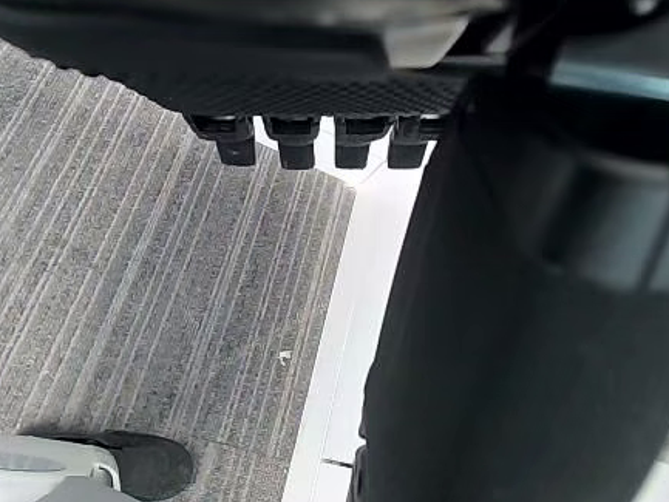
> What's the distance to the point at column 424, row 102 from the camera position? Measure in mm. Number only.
68
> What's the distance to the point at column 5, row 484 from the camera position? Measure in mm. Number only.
265
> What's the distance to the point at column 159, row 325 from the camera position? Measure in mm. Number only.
595
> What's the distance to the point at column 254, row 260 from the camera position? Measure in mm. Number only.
673
